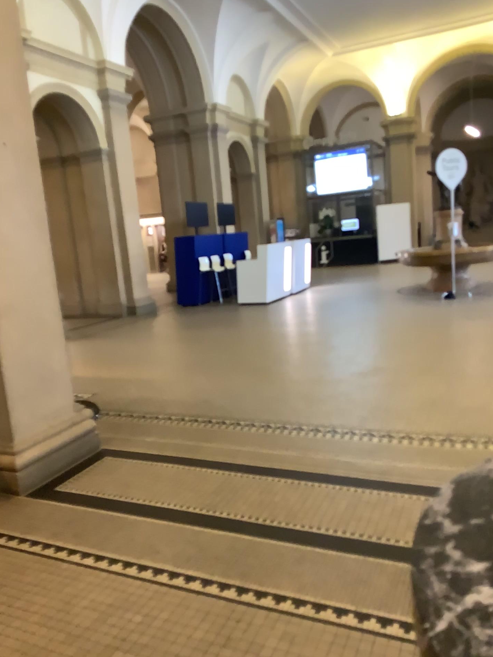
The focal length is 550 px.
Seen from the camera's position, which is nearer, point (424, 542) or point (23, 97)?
point (424, 542)

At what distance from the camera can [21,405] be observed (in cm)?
332

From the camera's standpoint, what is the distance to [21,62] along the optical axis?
333 centimetres

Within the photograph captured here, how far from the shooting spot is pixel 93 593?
88.1 inches

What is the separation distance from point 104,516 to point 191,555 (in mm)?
639

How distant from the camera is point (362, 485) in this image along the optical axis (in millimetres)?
2961

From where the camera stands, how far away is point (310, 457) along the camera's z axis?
11.3 feet

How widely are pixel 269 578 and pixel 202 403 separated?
2405 millimetres

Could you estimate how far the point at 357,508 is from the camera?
8.94 feet

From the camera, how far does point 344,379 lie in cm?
490

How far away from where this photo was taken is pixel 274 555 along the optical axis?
2.40m

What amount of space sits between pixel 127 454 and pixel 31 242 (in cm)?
150

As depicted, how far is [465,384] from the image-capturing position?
4414mm

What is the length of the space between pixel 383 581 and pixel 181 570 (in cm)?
83

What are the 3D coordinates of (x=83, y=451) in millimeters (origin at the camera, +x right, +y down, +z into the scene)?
(-1077, 815, 3614)

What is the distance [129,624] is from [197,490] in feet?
3.46

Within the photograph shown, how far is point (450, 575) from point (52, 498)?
304cm

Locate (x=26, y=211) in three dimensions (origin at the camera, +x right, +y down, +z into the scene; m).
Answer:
(-1.35, -0.72, 3.34)

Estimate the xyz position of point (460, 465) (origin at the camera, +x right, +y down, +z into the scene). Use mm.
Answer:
(1208, 769, 3093)
